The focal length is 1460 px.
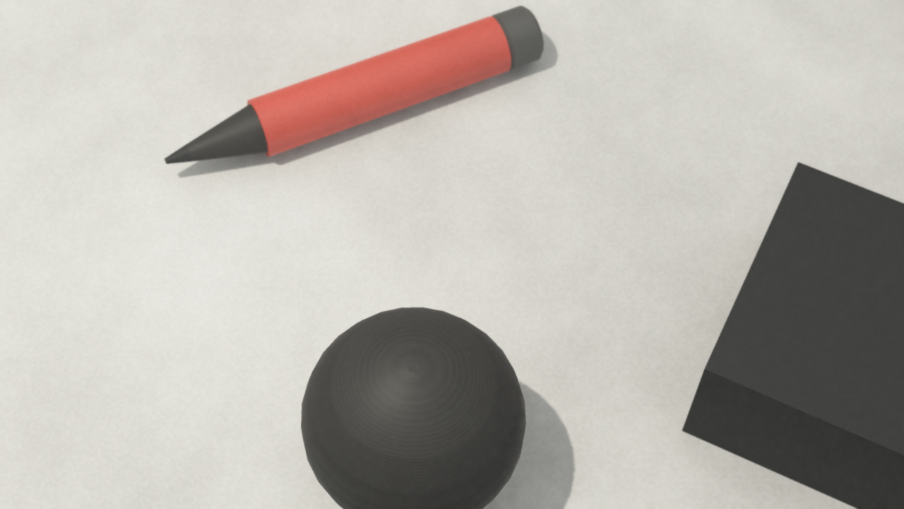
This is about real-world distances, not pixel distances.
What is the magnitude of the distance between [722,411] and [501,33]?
9.9 cm

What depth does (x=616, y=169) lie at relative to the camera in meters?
0.31

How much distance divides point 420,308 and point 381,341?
0.044 ft

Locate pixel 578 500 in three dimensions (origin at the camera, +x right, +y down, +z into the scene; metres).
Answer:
(0.024, 0.046, 0.272)

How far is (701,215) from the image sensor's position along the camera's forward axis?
1.008ft

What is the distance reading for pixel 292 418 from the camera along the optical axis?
0.28 metres

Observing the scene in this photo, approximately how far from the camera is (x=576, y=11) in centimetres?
33.6

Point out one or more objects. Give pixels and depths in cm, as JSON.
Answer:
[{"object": "ball", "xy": [413, 414], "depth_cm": 23.9}]

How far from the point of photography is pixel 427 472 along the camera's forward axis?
240mm

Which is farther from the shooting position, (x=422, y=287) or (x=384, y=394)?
(x=422, y=287)

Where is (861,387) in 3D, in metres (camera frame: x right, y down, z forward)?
(0.072, 0.023, 0.257)

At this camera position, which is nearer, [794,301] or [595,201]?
[794,301]

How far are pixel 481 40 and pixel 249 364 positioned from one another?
87 millimetres

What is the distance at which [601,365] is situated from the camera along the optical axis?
288 millimetres

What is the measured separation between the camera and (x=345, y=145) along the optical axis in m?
0.32

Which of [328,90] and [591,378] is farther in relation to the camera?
[328,90]

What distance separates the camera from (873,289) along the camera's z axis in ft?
0.88

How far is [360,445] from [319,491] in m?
0.04
